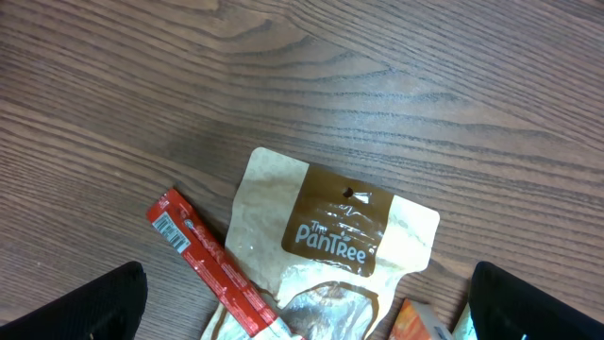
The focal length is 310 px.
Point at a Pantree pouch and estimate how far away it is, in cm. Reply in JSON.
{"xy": [327, 237], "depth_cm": 22.0}
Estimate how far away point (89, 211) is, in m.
0.24
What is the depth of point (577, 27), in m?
0.22
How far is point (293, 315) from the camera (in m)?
0.23
